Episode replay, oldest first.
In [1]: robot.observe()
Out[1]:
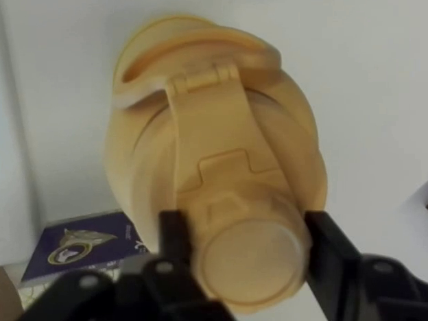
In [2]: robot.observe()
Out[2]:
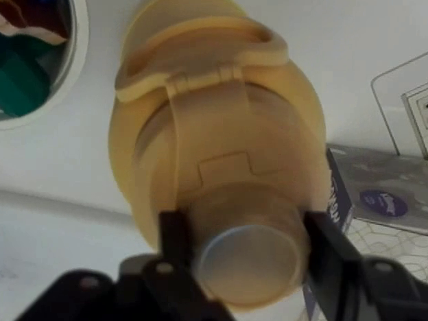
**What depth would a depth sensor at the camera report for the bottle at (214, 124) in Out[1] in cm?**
15.4 centimetres, roughly.

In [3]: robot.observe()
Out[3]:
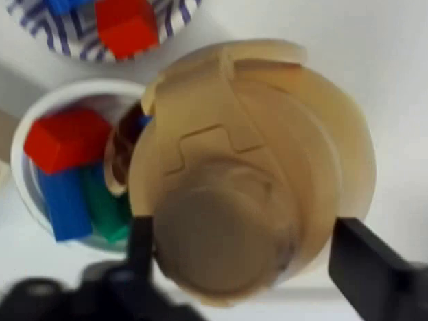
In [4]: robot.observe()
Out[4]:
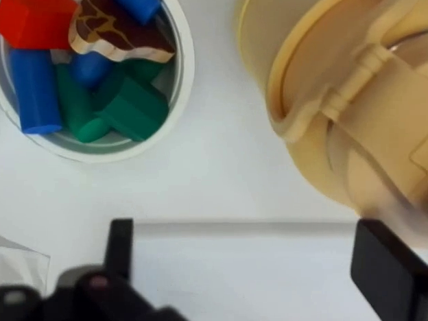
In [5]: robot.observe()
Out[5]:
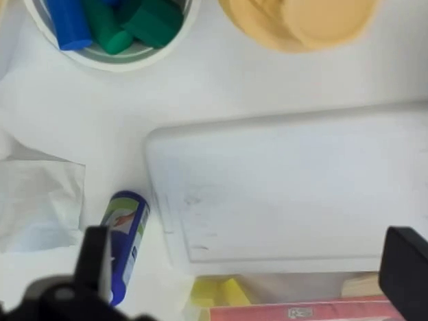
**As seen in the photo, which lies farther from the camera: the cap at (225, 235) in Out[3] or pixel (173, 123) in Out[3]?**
I'd go with pixel (173, 123) in Out[3].

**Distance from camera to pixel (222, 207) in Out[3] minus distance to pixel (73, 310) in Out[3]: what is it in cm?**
The gap is 3.5 centimetres.

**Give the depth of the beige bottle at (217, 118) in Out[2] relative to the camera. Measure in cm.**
About 15.3 centimetres from the camera.

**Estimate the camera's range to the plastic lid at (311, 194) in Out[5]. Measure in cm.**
55.2 centimetres, roughly.

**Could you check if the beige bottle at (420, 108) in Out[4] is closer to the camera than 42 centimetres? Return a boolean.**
true

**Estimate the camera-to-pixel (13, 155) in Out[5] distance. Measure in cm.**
It's 56.2 centimetres away.

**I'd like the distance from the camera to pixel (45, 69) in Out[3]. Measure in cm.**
Roughly 37.8 centimetres from the viewpoint.

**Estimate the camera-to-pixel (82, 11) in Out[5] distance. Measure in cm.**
I'd say 41.9 centimetres.

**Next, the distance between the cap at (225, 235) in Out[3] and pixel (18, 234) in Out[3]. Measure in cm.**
It's about 36.5 centimetres.

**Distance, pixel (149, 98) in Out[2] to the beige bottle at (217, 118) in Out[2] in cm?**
Roughly 3.3 centimetres.

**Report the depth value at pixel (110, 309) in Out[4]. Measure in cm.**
10.4 centimetres from the camera.

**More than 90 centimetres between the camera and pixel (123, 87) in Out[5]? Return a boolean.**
false

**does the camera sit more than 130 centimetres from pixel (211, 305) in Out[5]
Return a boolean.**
false

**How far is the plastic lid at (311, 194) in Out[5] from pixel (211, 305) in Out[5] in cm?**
Around 17.6 centimetres, point to point.

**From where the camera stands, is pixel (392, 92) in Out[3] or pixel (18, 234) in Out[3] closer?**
Pixel (392, 92) in Out[3], it seems.

